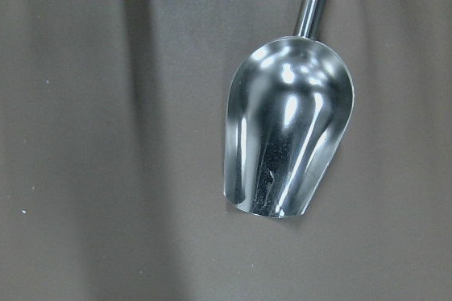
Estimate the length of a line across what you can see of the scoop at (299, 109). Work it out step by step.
Physical span: about 9.8 cm
Edge pixels: (230, 95), (348, 119)
Span in the image = sqrt((348 - 230)^2 + (119 - 95)^2) = 120 px
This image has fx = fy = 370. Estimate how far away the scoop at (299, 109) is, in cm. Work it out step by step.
Distance = focal length * physical span / span in the image = 370 * 9.8 / 120 = 30.2 cm
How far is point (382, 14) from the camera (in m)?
0.323
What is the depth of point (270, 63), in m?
0.299
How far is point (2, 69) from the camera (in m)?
0.330
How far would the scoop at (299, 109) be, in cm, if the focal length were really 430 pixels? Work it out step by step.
Distance = focal length * physical span / span in the image = 430 * 9.8 / 120 = 35.1 cm
